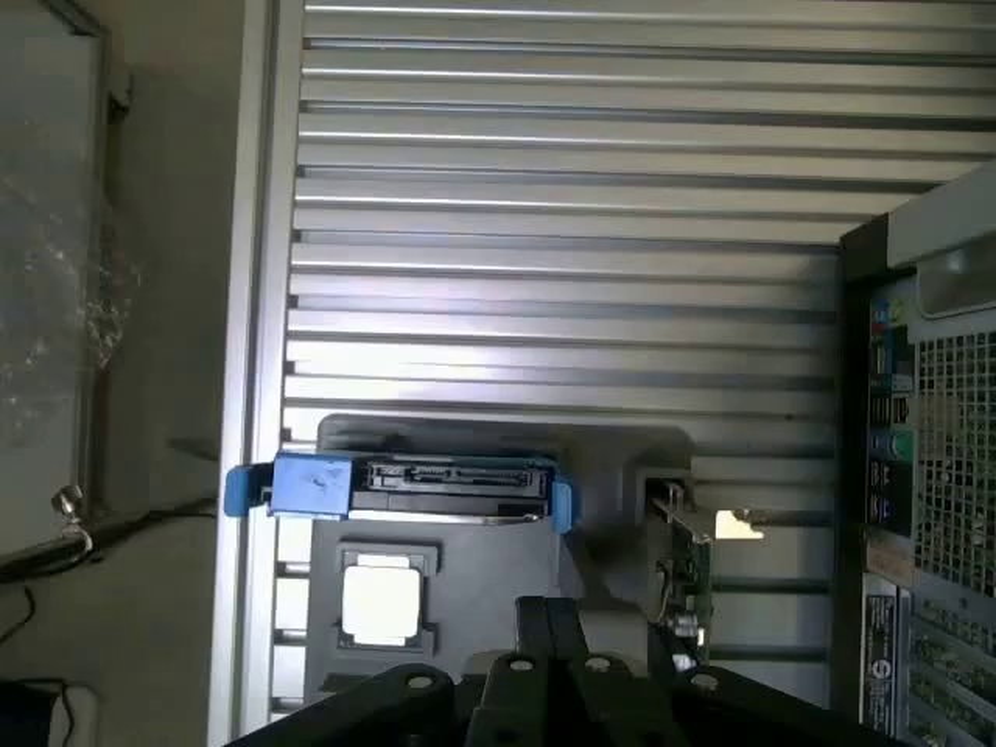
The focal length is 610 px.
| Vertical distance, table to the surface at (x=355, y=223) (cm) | 0.0 |
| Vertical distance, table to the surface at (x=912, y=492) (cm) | 5.8 |
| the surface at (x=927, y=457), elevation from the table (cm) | 6.9 |
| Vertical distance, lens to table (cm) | 36.6 |
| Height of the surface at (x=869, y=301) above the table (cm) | 2.3 |
